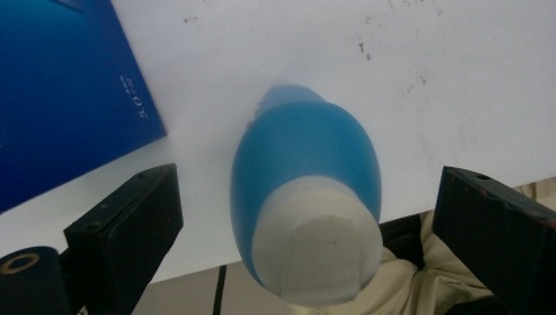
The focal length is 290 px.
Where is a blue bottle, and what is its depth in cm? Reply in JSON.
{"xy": [306, 192], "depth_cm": 6.9}
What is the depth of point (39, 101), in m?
0.133
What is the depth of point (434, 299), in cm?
42.0
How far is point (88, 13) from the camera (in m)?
0.185
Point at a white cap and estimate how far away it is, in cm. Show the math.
Pixel: (317, 238)
Edges: (253, 240), (380, 240)
Size in the image = 380 - 253 = 127 px
Real size ≈ 3.0 cm
Distance from the camera = focal length * real size / size in the image = 290 * 3.0 / 127 = 6.9 cm
